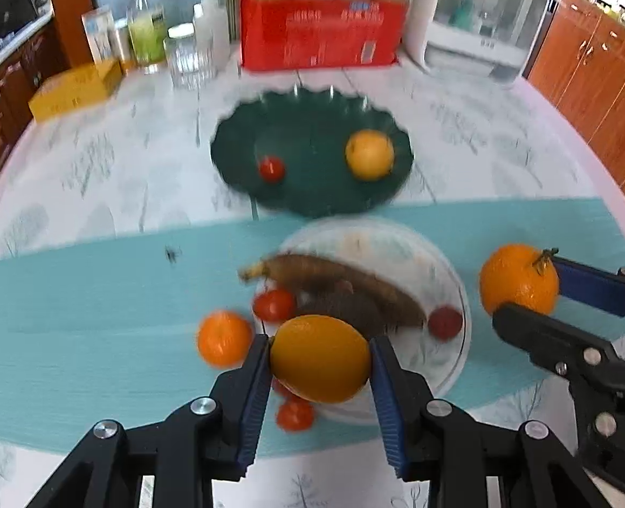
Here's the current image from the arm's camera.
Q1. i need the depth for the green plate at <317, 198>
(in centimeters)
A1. 34.8 centimeters.

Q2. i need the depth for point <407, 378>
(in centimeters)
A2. 9.1 centimeters.

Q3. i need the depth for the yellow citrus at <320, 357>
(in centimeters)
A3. 10.4 centimeters.

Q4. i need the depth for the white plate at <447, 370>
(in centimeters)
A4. 26.6 centimeters.

